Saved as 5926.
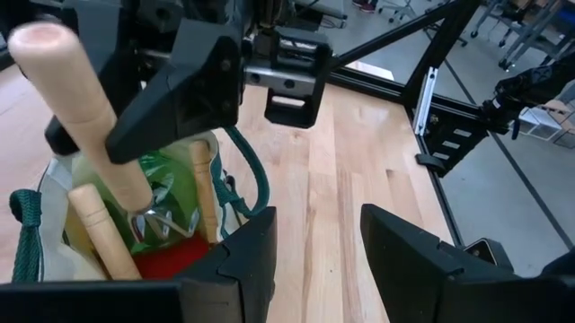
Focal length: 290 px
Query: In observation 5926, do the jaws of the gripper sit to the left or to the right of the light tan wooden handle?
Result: right
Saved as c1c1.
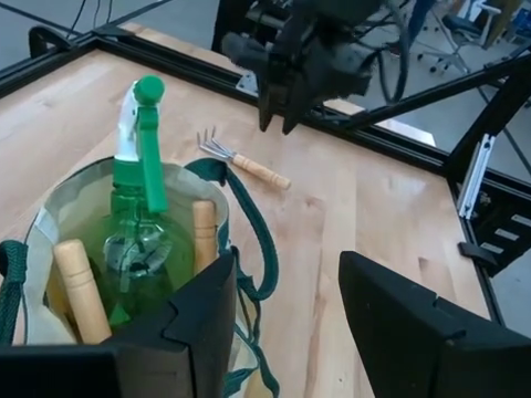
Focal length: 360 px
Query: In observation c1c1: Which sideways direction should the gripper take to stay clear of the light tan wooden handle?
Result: right
